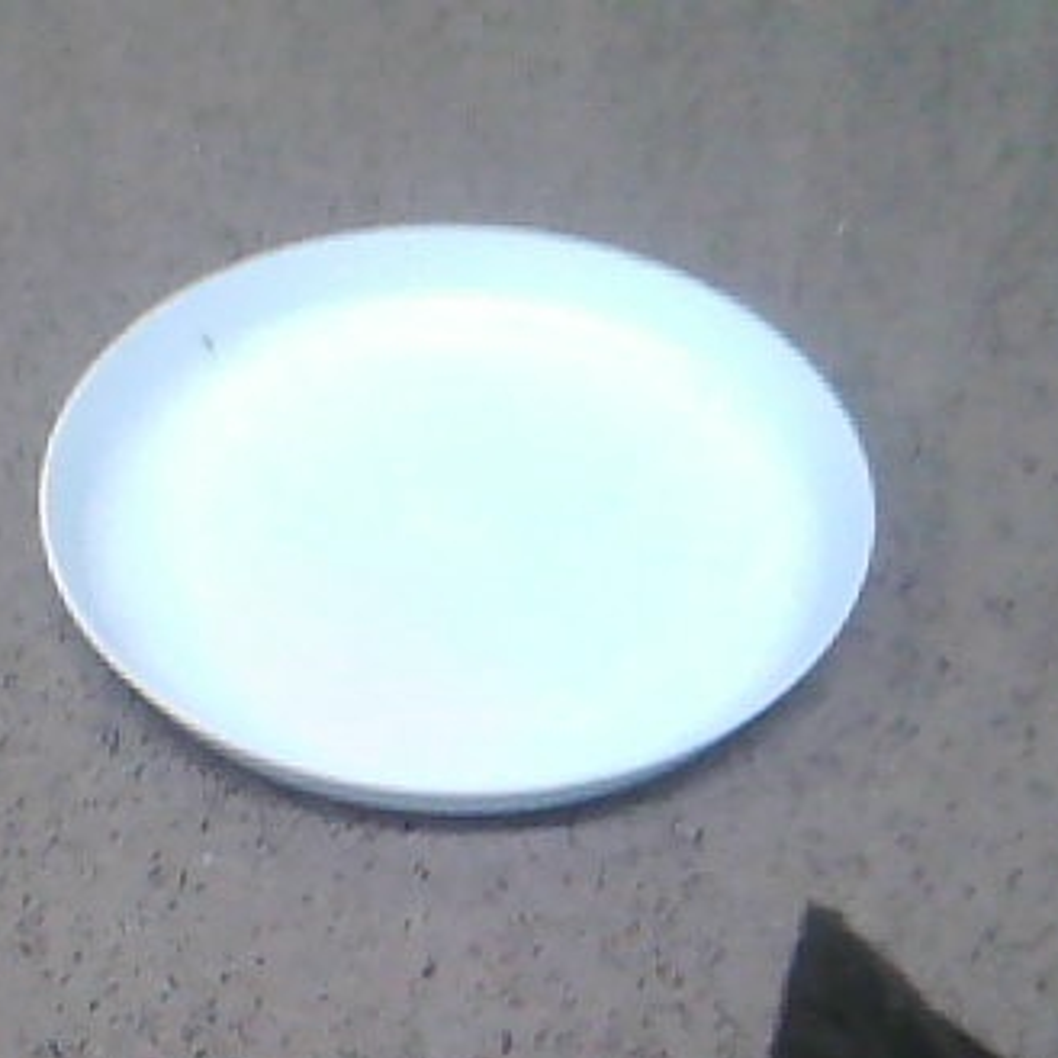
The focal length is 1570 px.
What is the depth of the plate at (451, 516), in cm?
34.0
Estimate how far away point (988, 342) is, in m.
0.406
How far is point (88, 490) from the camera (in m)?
0.363
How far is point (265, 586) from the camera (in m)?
0.359
